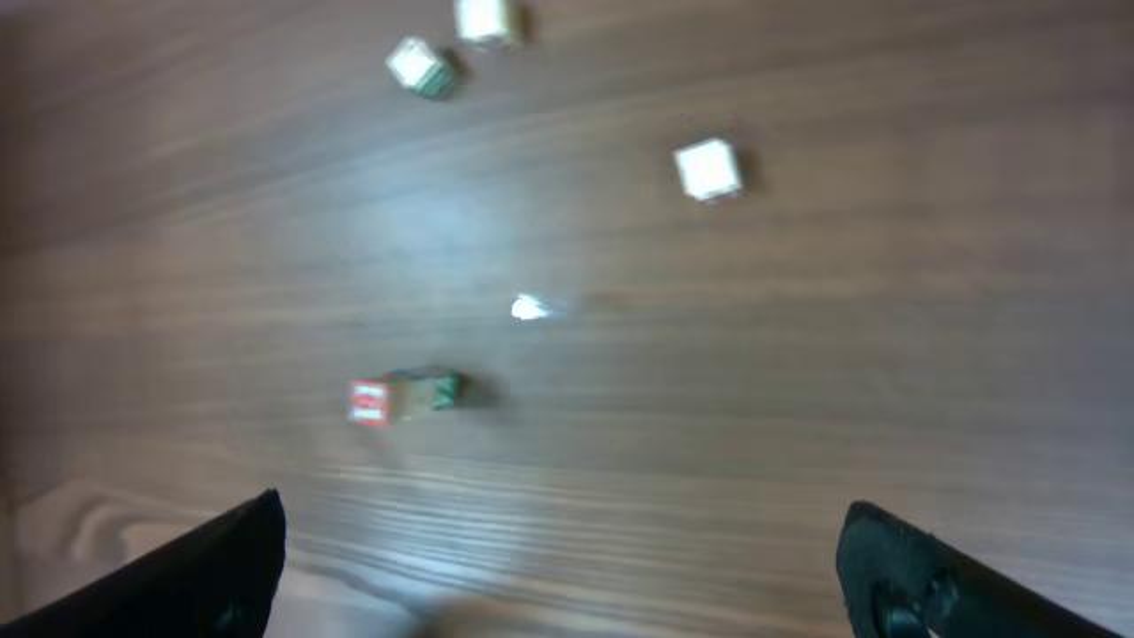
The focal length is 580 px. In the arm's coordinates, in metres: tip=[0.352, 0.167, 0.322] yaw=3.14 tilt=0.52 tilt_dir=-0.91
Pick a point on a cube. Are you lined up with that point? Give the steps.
Cube: pixel (706, 160)
Spot straight below the gripper: (717, 356)
Offset right in the picture ≈ -0.007 m
Offset up in the picture ≈ 0.132 m
Picture right, in the arm's axes = (cos(yaw), sin(yaw)) = (cos(3.14), sin(3.14)) = (-1.000, 0.002)
Picture up, in the arm's axes = (-sin(yaw), cos(yaw)) = (-0.002, -1.000)
Move = offset right × picture right + offset up × picture up = -0.007 × (-1.000, 0.002) + 0.132 × (-0.002, -1.000) = (0.007, -0.132) m
Goal = tip + move = (0.352, 0.167) + (0.007, -0.132) = (0.359, 0.035) m
Distance to move = √(0.007² + (-0.132)²) = 0.132 m
Lined up (within 0.02 m)? 0.132 ≥ 0.02, so no
